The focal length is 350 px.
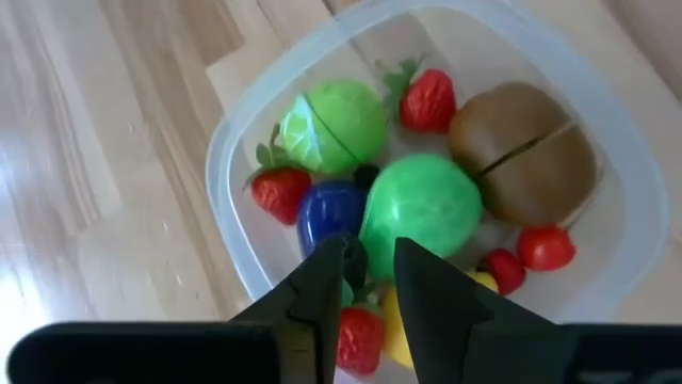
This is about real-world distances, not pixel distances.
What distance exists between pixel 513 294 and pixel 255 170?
6.25 inches

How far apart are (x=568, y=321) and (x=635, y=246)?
5.0 centimetres

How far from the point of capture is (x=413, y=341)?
0.281 feet

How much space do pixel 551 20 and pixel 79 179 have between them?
30.5cm

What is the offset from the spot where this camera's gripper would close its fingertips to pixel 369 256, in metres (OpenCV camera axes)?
(0.001, 0.007, 0.038)

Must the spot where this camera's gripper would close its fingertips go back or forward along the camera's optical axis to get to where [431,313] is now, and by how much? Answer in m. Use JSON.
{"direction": "back", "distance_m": 0.036}

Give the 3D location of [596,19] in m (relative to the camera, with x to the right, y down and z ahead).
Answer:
(0.138, -0.096, 0.186)

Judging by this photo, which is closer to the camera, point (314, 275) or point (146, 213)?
point (314, 275)

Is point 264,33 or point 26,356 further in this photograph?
point 264,33

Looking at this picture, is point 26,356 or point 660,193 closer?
point 26,356

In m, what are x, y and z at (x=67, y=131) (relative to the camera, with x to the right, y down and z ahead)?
(-0.188, -0.043, 0.232)

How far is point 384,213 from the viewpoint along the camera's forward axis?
142mm

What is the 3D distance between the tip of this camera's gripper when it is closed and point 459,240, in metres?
0.050

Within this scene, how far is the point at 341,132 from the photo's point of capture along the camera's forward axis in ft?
0.509

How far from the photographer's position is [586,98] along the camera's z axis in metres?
0.182

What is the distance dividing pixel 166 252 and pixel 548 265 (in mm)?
207

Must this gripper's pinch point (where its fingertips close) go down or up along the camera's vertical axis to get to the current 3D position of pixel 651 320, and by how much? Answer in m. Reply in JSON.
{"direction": "down", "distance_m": 0.042}

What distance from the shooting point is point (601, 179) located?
0.581 feet

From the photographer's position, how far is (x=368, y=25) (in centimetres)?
20.7

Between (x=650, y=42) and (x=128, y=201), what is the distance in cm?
31.3

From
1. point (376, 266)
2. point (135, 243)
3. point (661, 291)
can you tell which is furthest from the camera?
point (135, 243)

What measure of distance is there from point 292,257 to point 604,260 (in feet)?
0.538

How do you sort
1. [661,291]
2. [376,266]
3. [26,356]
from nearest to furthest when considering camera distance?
[26,356] < [376,266] < [661,291]

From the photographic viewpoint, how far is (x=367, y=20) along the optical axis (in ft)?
0.679

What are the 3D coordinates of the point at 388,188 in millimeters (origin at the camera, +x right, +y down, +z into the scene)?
(18, -3, 141)

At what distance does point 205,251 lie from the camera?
20.7 centimetres

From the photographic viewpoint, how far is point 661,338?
0.116ft
